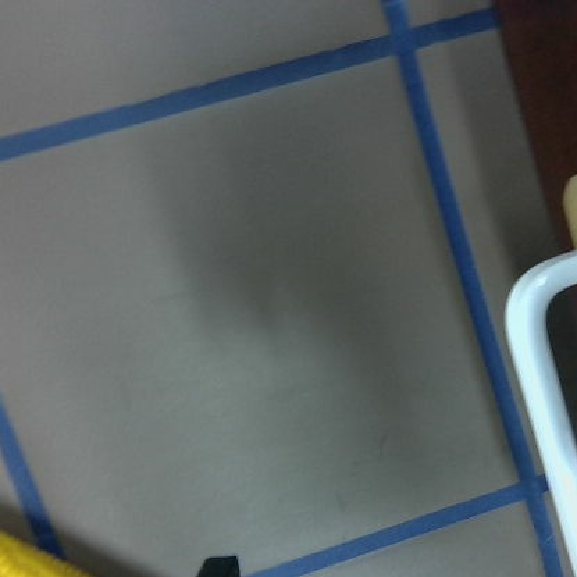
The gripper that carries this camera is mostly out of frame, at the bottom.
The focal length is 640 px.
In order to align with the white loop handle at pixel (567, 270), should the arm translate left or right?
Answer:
right
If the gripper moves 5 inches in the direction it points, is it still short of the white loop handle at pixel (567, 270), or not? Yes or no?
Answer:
No.
